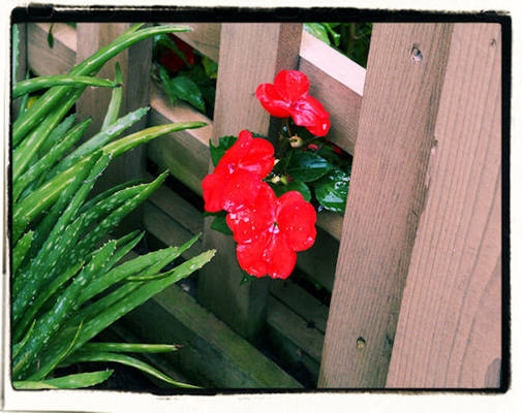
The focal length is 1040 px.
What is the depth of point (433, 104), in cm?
51.0
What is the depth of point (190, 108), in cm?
75.2
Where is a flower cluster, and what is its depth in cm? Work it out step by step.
Pixel: (274, 184)
Opposite edges: (251, 275), (301, 72)
Span in pixels = √((301 - 251)² + (275 - 72)²) = 209 px
Actual span ≈ 11.6 cm
Distance = focal length × actual span / span in pixels = 1040 × 11.6 / 209 = 57.7 cm
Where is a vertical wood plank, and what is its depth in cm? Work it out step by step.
Pixel: (384, 200)
Opposite edges: (349, 386), (415, 24)
Span in pixels = √((415 - 349)² + (386 - 24)²) = 368 px
Actual span ≈ 19.3 cm
Distance = focal length × actual span / span in pixels = 1040 × 19.3 / 368 = 54.5 cm
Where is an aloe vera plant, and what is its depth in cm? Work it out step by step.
Pixel: (79, 229)
Opposite edges: (75, 387), (88, 59)
Span in pixels = √((88 - 75)² + (387 - 59)²) = 328 px
Actual span ≈ 20.8 cm
Distance = focal length × actual span / span in pixels = 1040 × 20.8 / 328 = 66.0 cm
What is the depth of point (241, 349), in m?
0.73
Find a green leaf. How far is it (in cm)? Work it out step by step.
Pixel: (83, 70)
Opposite edges: (12, 128), (188, 27)
Span in pixels = √((188 - 12)² + (128 - 27)²) = 203 px
Actual span ≈ 13.3 cm
Distance = focal length × actual span / span in pixels = 1040 × 13.3 / 203 = 68.1 cm
